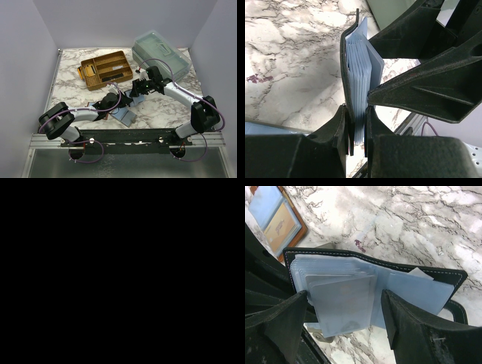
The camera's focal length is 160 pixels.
What's the lateral misalignment of the credit cards at (343,314) relative to the jaws? (Unit: centimetres)
left by 0.4
The credit cards at (343,314) is how far from the camera? (Unit: centimetres) Leave out the unit.
16.3
